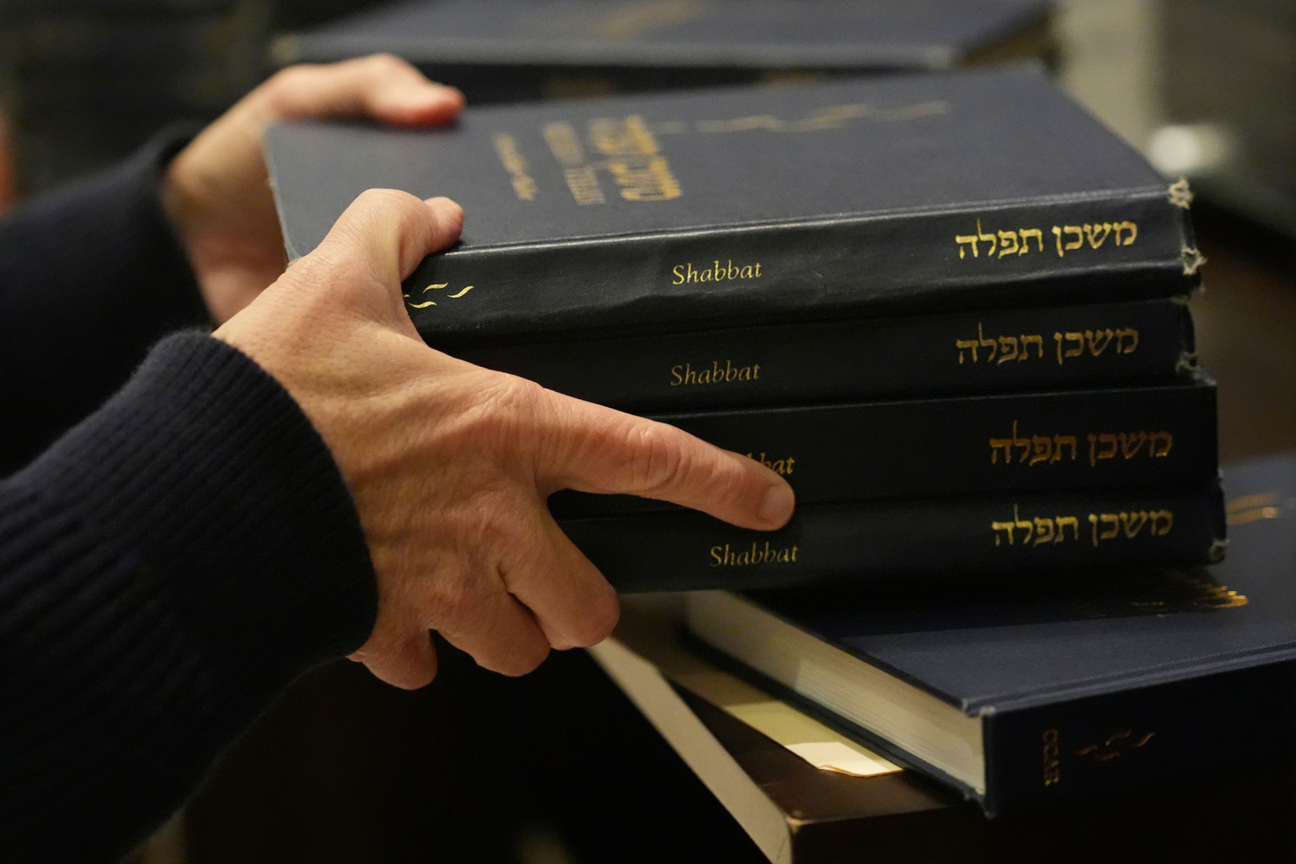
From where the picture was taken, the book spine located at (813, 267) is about 49.0 centimetres away.
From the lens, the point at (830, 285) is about 49.0 centimetres away.
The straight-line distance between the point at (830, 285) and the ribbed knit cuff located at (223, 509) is 16.3 centimetres.
